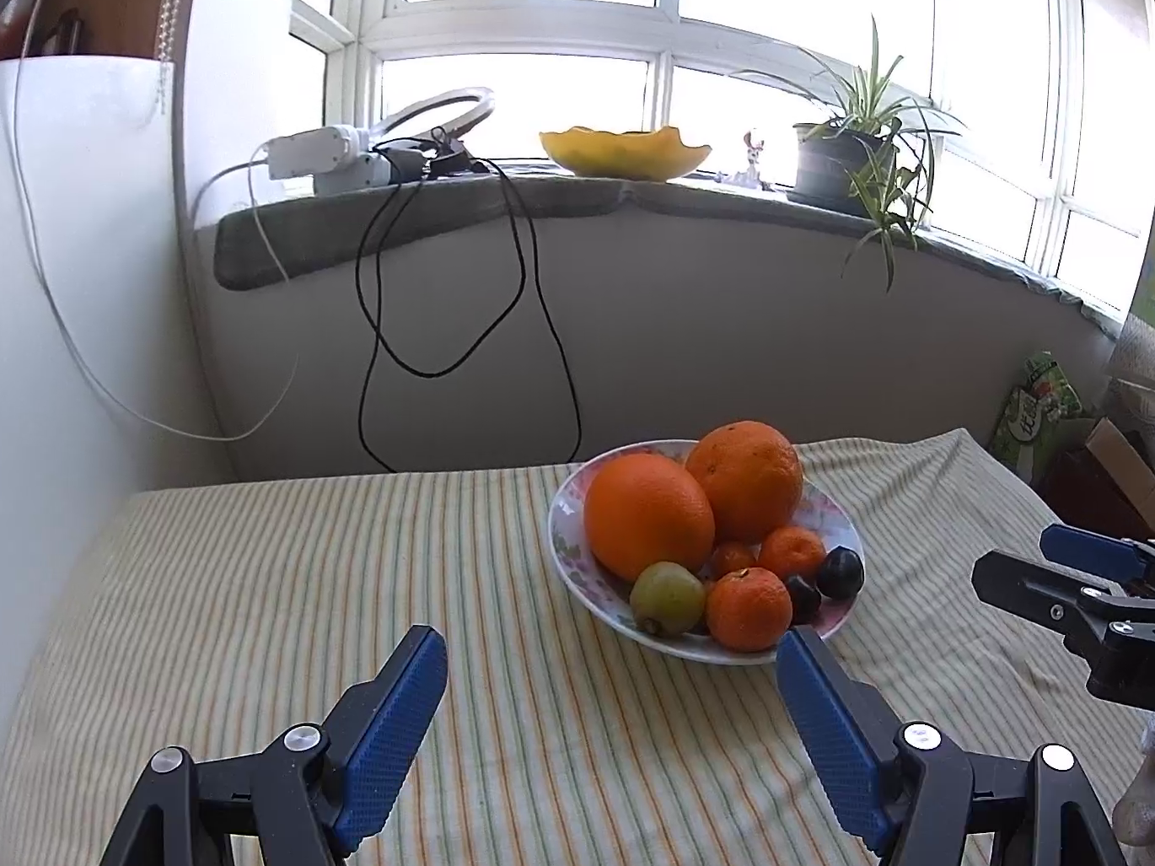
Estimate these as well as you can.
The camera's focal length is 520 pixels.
Could you tell me whether the green fruit would fit into a gap 6 centimetres wide? (yes/no)
=> Yes
Distance, the yellow bowl at (623, 151) to the floral plate at (568, 516)? Round it. Write numbers in words.
=> Thirty-nine centimetres
Which is nearest the camera out of the green fruit and the potted plant?
=> The green fruit
Say the depth of the floral plate. Round it. Write numbers in words.
=> Twenty-nine centimetres
What's the depth to the windowsill? Round it. Write numbers in words.
=> Forty-four centimetres
What distance separates the striped tablecloth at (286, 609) from the camera? Round it. Write numbers in words.
=> Twenty-five centimetres
